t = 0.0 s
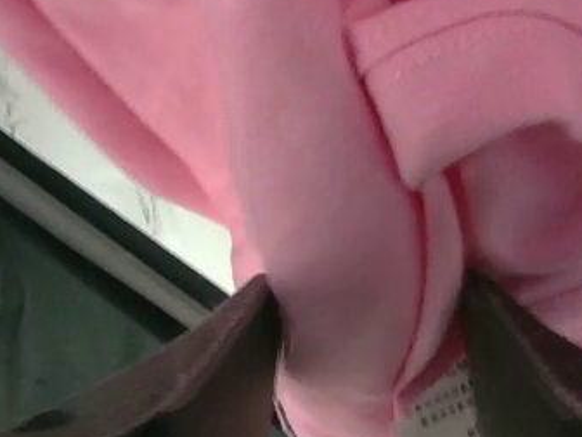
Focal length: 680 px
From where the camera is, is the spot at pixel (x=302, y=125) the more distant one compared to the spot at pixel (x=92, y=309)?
No.
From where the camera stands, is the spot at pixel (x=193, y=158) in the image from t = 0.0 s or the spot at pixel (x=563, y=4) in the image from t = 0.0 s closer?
The spot at pixel (x=563, y=4) in the image from t = 0.0 s.
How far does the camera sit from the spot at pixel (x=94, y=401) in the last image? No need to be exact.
About 88 mm.
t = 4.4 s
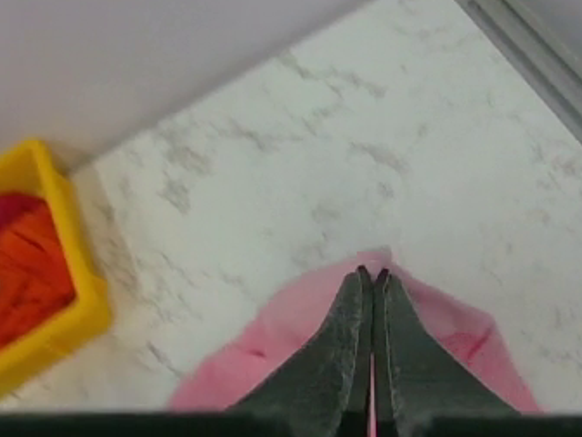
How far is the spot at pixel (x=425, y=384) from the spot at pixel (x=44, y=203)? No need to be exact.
About 740 mm.
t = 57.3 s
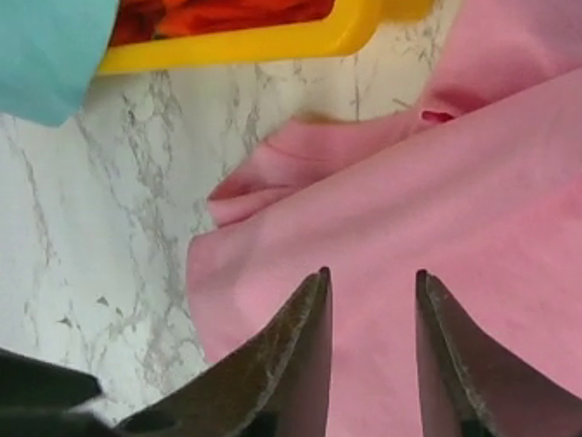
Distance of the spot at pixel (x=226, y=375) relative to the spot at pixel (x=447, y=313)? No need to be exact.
About 42 mm.
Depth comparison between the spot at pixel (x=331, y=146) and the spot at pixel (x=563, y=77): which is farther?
The spot at pixel (x=331, y=146).
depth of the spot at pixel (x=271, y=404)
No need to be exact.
About 82 mm.
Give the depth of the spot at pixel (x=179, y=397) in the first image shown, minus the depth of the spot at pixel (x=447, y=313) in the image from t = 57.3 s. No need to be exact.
-29 mm.
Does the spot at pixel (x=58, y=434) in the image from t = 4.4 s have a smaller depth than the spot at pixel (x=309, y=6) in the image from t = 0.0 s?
Yes.
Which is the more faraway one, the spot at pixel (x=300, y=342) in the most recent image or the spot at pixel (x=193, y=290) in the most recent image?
The spot at pixel (x=193, y=290) in the most recent image.
